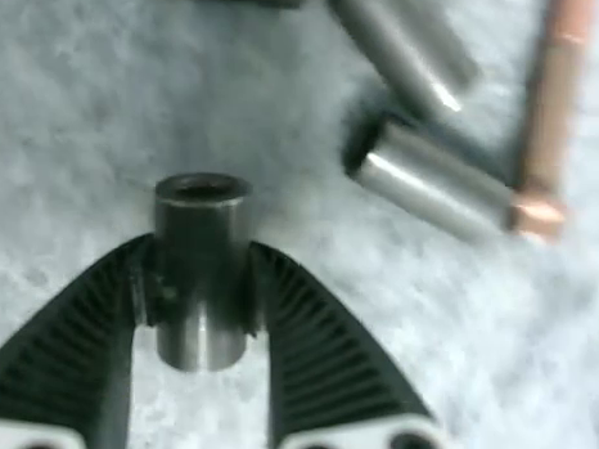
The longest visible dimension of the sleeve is 38 millimetres.
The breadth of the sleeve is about 23 millimetres.
